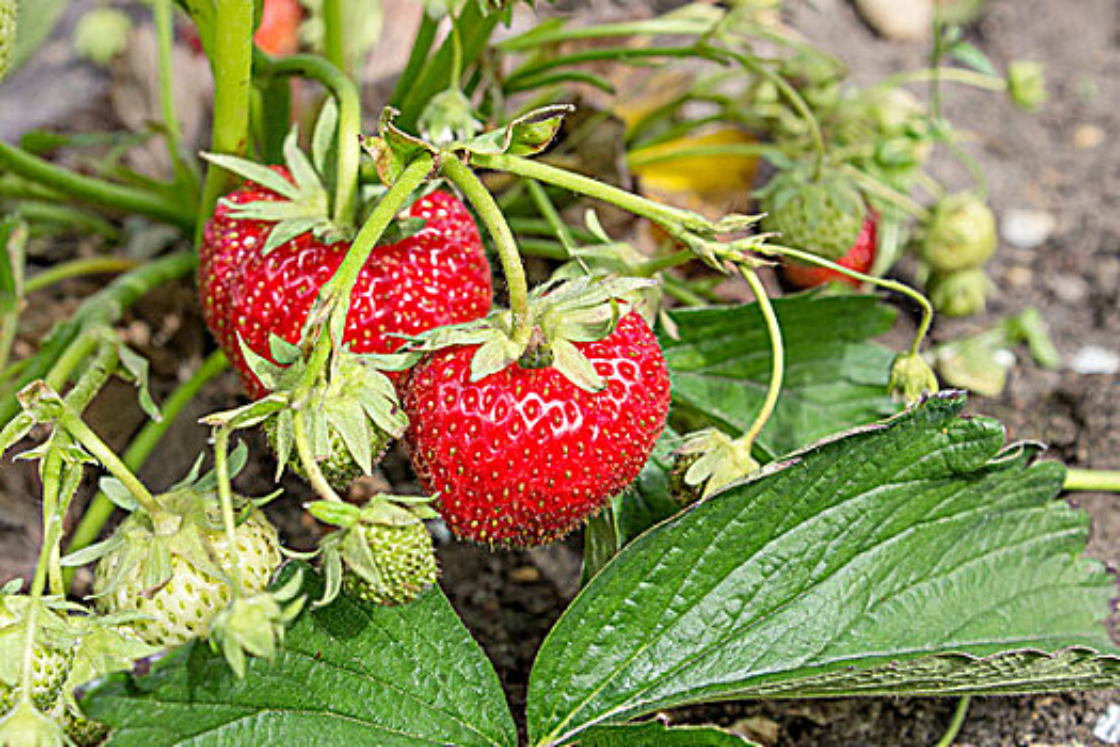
Q: Edge to edge, how wide is the unripe green strawberry at (182, 570)?
A: about 2.3 cm
Q: What's the distance between the green stalk at (359, 261) and the green calyx at (547, 329)?
A: about 2.5 cm
Q: How long is the ripe red strawberry at (312, 261) from one end to the other?
A: about 3.7 cm
Q: The green stalk at (359, 261) vs the strawberry stem at (144, 451), which is nearer the lens?
A: the green stalk
Q: What would a ruler say the green calyx at (547, 329) is, lengthwise?
A: about 3.2 cm
